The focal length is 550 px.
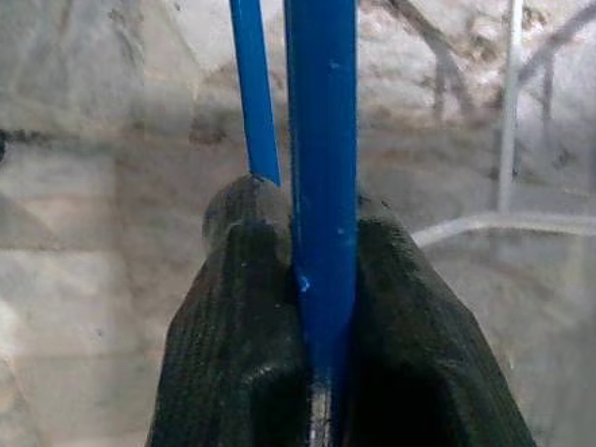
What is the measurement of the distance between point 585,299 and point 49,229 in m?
0.93

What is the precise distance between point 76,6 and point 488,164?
690mm

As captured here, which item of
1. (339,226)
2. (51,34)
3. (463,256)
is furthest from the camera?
(463,256)

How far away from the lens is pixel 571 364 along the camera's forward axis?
106.1cm

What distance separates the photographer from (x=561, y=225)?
0.76 m

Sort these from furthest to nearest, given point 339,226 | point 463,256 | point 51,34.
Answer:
point 463,256 > point 51,34 > point 339,226

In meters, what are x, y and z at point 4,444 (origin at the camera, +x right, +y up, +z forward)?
(-0.397, -0.300, 0.728)

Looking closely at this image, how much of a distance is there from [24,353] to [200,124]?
39.2 cm

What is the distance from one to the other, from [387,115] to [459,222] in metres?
0.20

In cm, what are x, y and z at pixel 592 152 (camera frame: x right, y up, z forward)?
(52.3, 12.8, 101.7)

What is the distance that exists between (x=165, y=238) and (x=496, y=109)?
0.59m

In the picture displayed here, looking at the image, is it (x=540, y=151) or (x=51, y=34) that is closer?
(x=51, y=34)

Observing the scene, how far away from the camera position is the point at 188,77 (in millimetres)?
744

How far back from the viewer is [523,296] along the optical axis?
100.1 cm

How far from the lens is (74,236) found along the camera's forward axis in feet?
2.37

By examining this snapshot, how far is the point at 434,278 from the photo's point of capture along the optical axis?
7.0cm

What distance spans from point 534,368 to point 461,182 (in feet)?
1.22

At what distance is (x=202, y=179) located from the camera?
77.1 cm

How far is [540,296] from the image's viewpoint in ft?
3.33

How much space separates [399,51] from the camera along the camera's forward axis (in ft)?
2.82

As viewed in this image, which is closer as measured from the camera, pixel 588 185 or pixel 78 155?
pixel 78 155

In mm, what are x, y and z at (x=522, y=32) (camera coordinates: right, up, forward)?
(376, 322, 936)
